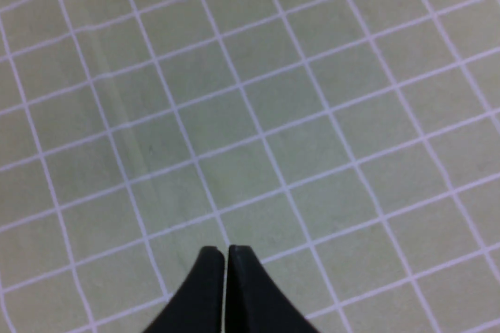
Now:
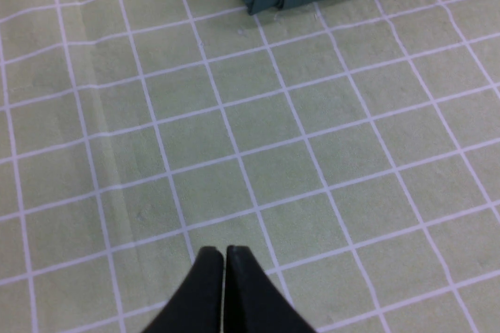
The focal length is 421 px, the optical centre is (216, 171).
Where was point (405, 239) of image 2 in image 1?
[405, 150]
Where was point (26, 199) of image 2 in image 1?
[43, 142]
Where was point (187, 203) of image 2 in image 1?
[195, 134]
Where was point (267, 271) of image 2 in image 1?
[275, 191]
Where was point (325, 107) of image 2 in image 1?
[324, 25]
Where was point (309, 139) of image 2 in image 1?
[309, 60]
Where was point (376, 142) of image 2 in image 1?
[376, 56]
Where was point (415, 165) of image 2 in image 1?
[415, 77]
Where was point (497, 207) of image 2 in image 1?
[496, 111]
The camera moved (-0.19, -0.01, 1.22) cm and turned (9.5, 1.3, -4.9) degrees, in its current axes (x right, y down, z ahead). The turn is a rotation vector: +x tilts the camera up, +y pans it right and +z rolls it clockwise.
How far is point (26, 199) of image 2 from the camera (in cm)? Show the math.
Same point in image 1: (43, 142)
Lens distortion: small
With the camera's turn undone = (43, 142) rotated by (-9.5, -1.3, 4.9) degrees = (32, 197)
Shift in x = 32 - 26 = 6 px, too small to triangulate
Estimated depth ≈ 26.6 cm
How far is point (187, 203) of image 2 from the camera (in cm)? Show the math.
Same point in image 1: (195, 134)
Lens distortion: small
With the camera's turn undone = (195, 134) rotated by (-9.5, -1.3, 4.9) degrees = (186, 202)
Shift in x = 186 - 187 = -1 px, too small to triangulate
Estimated depth ≈ 26.6 cm
